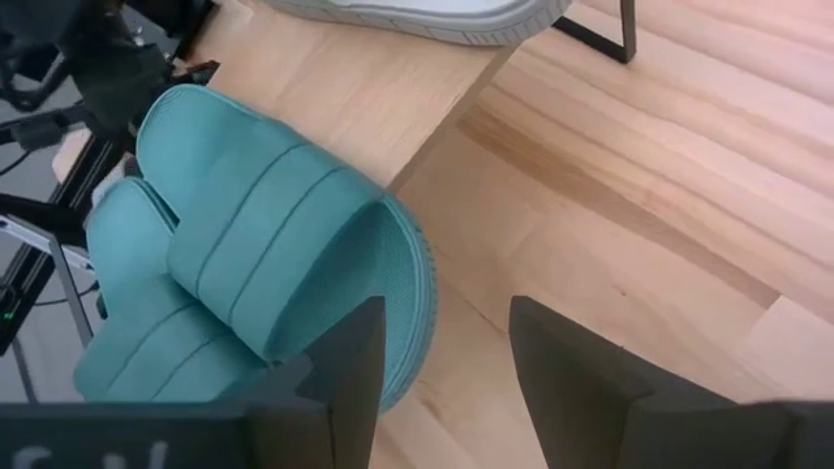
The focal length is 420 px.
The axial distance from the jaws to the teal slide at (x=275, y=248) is 3.3 in.
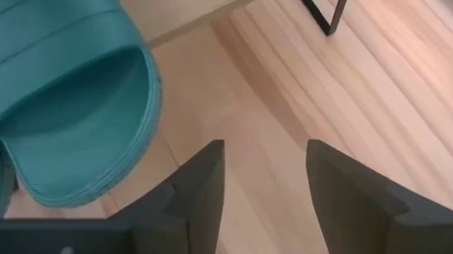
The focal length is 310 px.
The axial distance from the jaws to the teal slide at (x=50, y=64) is 2.6 in.
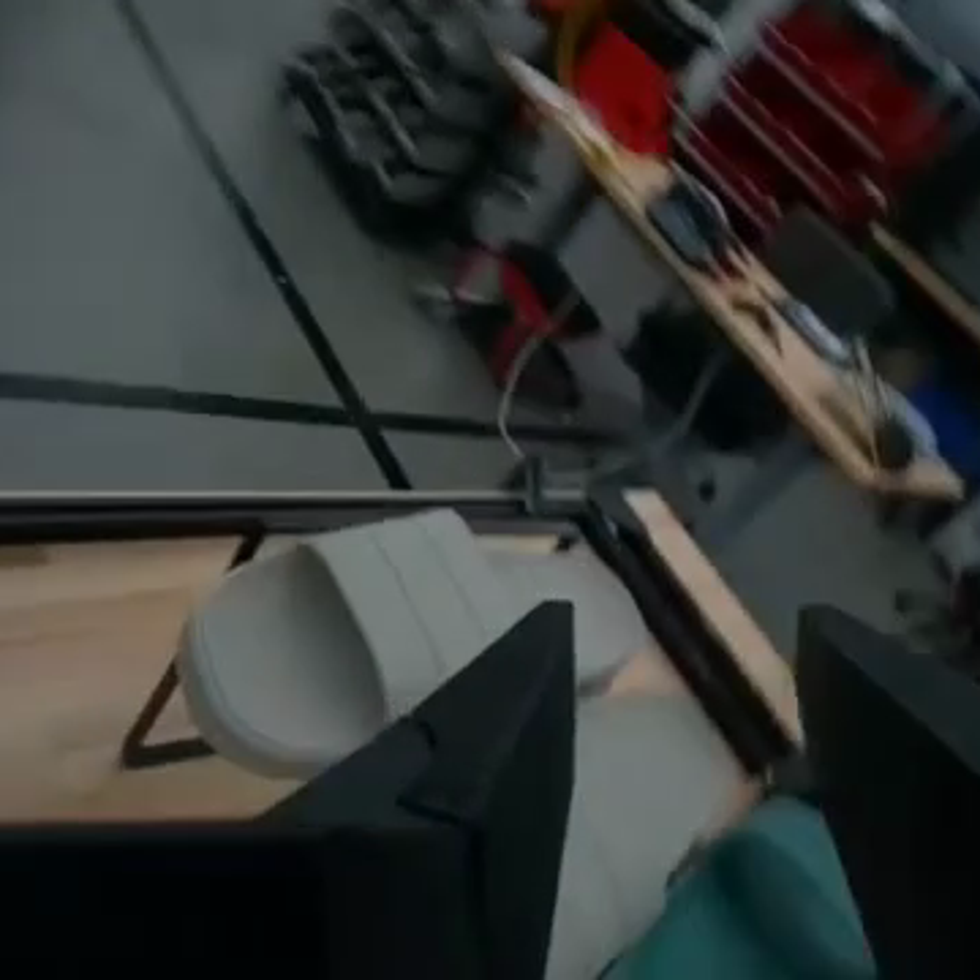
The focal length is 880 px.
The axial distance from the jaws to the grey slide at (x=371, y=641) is 8.1 in.
